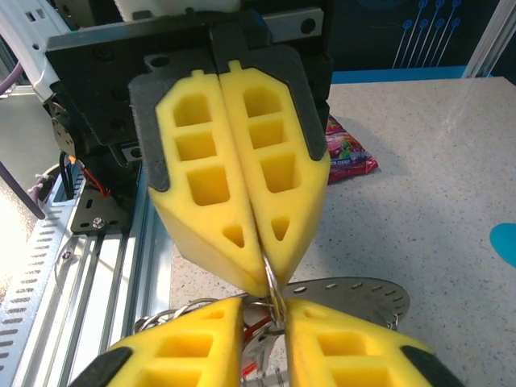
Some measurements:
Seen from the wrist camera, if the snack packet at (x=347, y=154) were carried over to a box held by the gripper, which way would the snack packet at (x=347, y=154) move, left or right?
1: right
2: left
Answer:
2
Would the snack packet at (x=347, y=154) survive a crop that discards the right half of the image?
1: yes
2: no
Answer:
2
